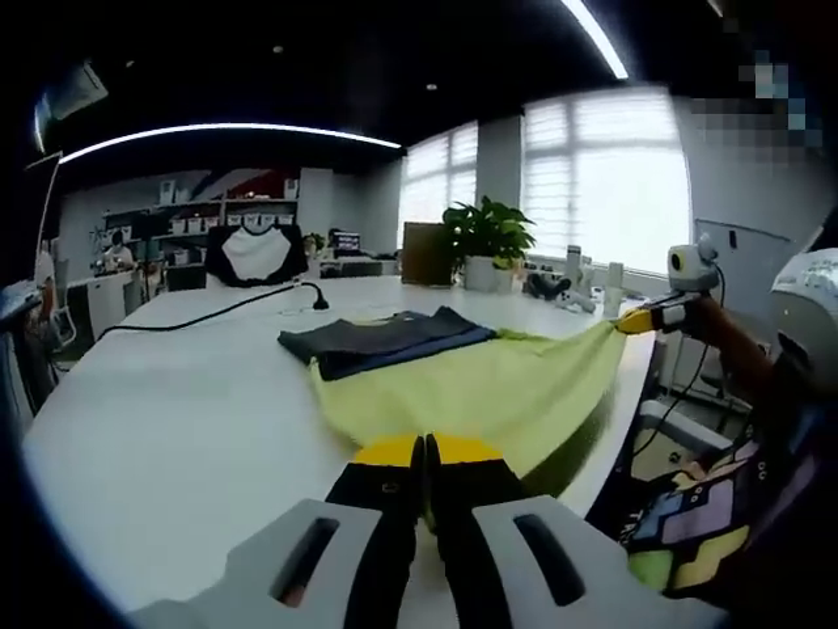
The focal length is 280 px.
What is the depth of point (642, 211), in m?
1.678
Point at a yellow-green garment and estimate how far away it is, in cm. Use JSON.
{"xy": [519, 392], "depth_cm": 22.6}
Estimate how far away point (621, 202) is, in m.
1.819
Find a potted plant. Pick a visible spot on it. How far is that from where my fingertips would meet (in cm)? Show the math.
Where the fingertips would meet: pixel (423, 417), depth ≈ 12.4 cm
Potted plant: pixel (487, 236), depth ≈ 100.1 cm
Forward = object depth - fingertip depth = 100.1 - 12.4 = 87.7 cm
Right of the fingertips ≈ 22.5 cm
Down from the fingertips ≈ -33.2 cm
Total distance = √(forward² + right² + down²) = √(87.7² + 22.5² + (-33.2)²) = 96.4 cm
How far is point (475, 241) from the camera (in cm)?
102.1
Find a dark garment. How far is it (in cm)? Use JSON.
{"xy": [345, 347], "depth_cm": 32.3}
